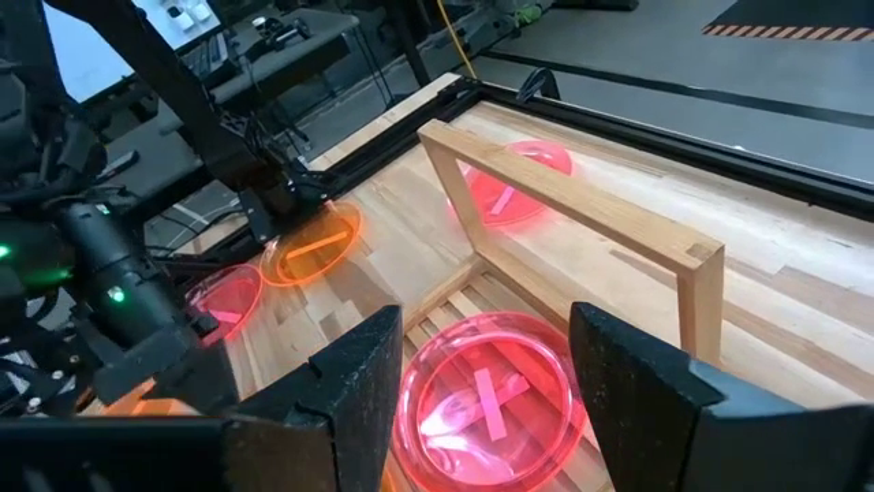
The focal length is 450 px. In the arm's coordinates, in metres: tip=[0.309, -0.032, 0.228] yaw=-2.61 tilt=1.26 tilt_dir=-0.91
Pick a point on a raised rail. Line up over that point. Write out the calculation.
Raised rail: at (574, 205)
Where the gripper would land: below the picture
Offset right in the picture ≈ 0.033 m
Offset up in the picture ≈ 0.123 m
Picture right, in the arm's axes = (cos(yaw), sin(yaw)) = (cos(-2.61), sin(-2.61)) = (-0.862, -0.507)
Picture up, in the arm's axes = (-sin(yaw), cos(yaw)) = (0.507, -0.862)
Move = offset right × picture right + offset up × picture up = 0.033 × (-0.862, -0.507) + 0.123 × (0.507, -0.862) = (0.034, -0.123) m
Goal = tip + move = (0.309, -0.032) + (0.034, -0.123) = (0.343, -0.155) m
Length of the move = √(0.034² + (-0.123)²) = 0.128 m
Lined up to begin with (within 0.02 m)? 0.128 ≥ 0.02, so no
